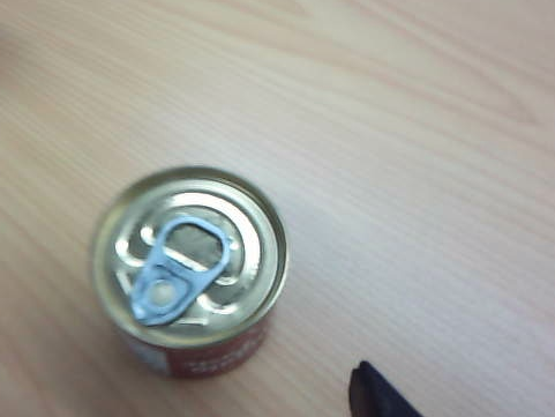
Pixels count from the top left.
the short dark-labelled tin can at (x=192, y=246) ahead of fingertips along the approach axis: 5.5 centimeters
